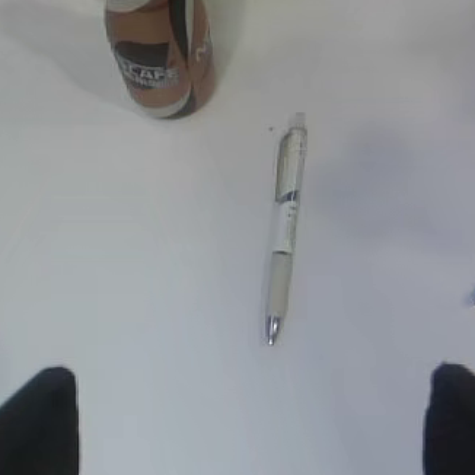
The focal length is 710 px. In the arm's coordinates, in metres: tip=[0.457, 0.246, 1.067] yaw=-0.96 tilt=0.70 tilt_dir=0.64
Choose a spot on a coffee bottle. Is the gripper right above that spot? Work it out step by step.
Coffee bottle: at (155, 10)
Spot straight below the gripper: (257, 459)
Error right in the image ≈ -0.051 m
Error up in the image ≈ 0.214 m
Image right, in the arm's axes = (cos(yaw), sin(yaw)) = (cos(-0.96), sin(-0.96)) = (0.574, -0.819)
Image up, in the arm's axes = (-sin(yaw), cos(yaw)) = (0.819, 0.574)
Move = error right · image right + error up · image up = -0.051 · (0.574, -0.819) + 0.214 · (0.819, 0.574) = (0.146, 0.165) m
Goal = tip + move = (0.457, 0.246) + (0.146, 0.165) = (0.603, 0.411) m
Length of the move = √(0.146² + 0.165²) = 0.220 m
Lined up (within 0.02 m)? 0.220 ≥ 0.02, so no
